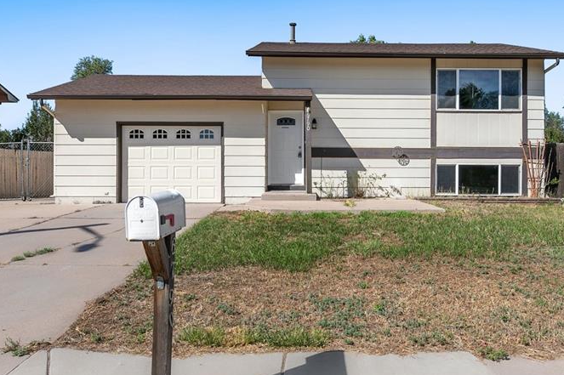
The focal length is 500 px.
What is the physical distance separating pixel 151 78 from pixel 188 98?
3607 millimetres

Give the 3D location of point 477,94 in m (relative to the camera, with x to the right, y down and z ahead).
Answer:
(5.82, -2.76, 14.41)

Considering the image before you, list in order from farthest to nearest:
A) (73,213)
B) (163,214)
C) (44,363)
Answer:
(73,213) > (44,363) > (163,214)

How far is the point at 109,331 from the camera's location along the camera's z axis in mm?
4486

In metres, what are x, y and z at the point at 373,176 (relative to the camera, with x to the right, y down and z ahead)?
(2.71, -0.33, 14.51)

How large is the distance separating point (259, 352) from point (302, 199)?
9.06 m

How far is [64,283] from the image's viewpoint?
6.09m

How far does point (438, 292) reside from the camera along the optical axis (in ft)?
17.0

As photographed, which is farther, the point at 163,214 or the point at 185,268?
the point at 185,268

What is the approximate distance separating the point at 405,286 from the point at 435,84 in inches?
407

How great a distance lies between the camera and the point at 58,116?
45.9 feet

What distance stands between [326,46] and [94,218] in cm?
838

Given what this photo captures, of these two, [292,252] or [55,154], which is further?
[55,154]

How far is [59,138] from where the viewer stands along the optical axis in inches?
555

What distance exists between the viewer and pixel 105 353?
408 cm

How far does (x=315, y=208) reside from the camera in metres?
11.3

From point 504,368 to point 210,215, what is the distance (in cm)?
765

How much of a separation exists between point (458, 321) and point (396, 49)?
1140 centimetres

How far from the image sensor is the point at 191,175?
14.1 meters

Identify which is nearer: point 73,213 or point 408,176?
point 73,213

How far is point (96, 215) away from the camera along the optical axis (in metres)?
11.6

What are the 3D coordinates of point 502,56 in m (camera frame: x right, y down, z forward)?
(6.28, -3.74, 13.75)

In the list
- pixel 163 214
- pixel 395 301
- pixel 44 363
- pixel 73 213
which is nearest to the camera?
pixel 163 214
